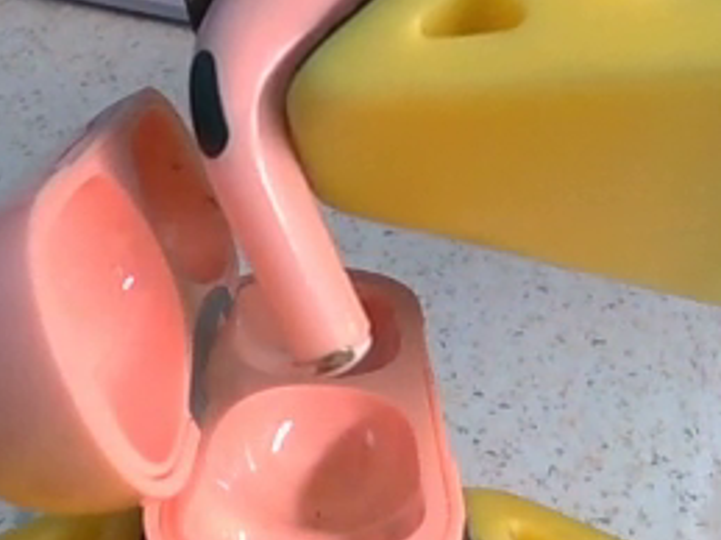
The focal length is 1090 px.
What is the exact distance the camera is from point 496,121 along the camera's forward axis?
0.226 feet

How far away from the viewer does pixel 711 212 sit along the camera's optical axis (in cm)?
7.4

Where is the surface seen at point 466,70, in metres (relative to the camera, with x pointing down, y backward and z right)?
(-0.012, -0.067, 0.007)

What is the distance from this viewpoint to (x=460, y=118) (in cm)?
6.9

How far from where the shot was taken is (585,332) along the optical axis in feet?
1.440

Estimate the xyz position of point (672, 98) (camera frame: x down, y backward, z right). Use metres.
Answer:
(-0.010, -0.064, 0.018)

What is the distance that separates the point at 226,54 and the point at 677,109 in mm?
30

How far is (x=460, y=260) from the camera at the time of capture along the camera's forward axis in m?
0.451

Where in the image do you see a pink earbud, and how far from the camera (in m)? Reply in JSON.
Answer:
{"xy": [274, 121], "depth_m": 0.075}

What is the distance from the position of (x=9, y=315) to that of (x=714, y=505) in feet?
1.224

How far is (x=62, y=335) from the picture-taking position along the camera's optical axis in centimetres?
6.1

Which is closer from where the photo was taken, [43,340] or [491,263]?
[43,340]

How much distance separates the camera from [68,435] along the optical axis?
62 millimetres

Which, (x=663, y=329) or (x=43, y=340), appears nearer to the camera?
(x=43, y=340)

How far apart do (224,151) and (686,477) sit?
14.13 inches

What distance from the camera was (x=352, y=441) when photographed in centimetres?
7.8

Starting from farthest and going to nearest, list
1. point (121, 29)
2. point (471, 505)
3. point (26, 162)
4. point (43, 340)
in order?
1. point (121, 29)
2. point (26, 162)
3. point (471, 505)
4. point (43, 340)
